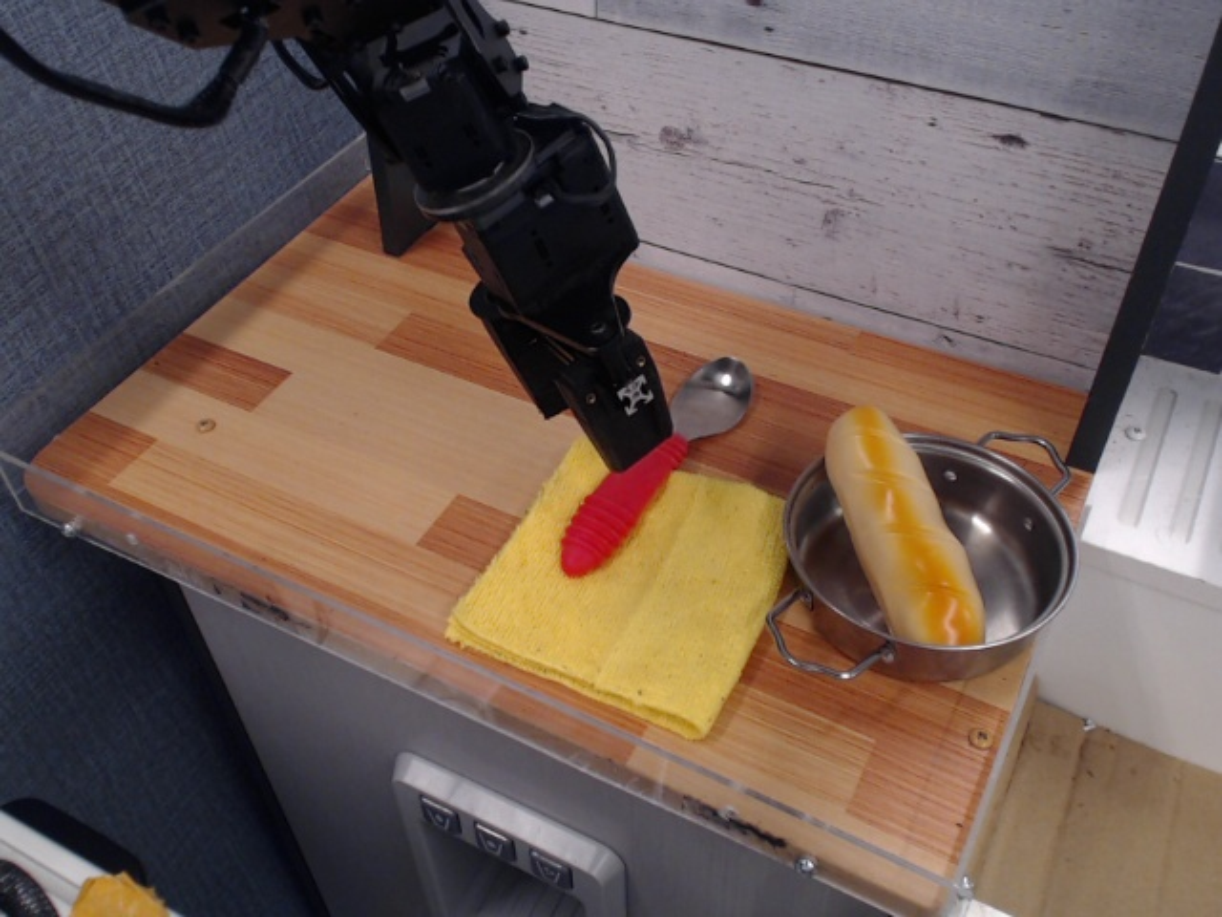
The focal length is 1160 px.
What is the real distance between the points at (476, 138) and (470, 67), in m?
0.020
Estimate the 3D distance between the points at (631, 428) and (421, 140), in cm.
11.4
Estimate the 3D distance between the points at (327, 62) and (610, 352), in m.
0.113
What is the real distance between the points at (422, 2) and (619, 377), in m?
0.119
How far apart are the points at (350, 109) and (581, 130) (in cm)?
6.9
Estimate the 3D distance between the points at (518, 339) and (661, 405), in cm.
6.7
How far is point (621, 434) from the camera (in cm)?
38.4
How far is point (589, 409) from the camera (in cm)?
36.3
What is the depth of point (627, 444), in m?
0.387
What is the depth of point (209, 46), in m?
0.287
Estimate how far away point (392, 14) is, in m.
0.303
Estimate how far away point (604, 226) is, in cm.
36.7
